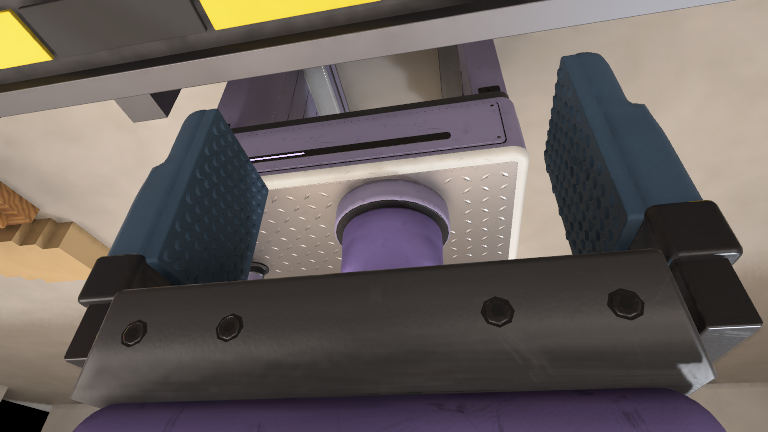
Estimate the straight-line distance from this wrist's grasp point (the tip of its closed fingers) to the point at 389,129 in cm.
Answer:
54.2

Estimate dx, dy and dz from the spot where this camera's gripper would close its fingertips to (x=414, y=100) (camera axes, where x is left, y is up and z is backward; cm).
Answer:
(-12.1, 43.8, -154.2)

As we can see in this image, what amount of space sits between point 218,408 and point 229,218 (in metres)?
0.07

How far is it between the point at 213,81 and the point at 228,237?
21.25 inches

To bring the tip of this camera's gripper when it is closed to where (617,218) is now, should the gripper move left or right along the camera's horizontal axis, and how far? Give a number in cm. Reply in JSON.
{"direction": "right", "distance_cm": 4.3}

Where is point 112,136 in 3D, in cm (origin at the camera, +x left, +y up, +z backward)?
(120.7, 35.3, -185.1)

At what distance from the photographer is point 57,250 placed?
2.29m

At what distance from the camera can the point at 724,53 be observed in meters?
1.49

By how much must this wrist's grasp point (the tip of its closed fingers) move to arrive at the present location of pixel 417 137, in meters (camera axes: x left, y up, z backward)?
(-0.049, 0.094, -0.506)

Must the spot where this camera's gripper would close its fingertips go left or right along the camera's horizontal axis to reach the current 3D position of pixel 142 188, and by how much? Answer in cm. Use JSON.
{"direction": "left", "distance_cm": 6.3}

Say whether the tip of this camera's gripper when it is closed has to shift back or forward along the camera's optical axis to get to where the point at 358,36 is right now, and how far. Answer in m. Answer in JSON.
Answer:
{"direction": "forward", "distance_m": 0.399}

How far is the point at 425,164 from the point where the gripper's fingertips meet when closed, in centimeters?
48.6

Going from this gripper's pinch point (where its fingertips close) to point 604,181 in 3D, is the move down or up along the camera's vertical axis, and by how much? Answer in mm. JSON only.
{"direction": "down", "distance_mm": 18}

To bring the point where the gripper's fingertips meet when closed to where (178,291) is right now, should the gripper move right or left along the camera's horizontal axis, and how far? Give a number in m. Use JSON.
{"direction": "left", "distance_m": 0.039}

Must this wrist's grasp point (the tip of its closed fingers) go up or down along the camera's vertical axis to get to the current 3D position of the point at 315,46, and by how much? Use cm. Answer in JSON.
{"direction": "up", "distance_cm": 19.4}

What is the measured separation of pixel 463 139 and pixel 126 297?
22.75 inches

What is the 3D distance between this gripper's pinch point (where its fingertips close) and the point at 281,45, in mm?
474

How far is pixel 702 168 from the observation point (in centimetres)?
195.8

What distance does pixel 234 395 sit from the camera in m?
0.06

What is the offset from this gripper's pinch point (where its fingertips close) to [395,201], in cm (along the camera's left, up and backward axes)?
(-1.5, -0.4, -48.0)
